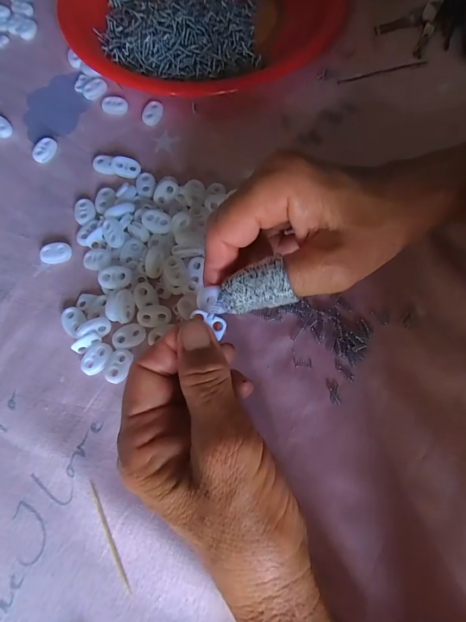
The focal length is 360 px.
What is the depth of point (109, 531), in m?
0.199
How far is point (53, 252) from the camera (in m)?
0.259
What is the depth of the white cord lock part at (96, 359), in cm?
23.5
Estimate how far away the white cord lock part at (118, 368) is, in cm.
23.3
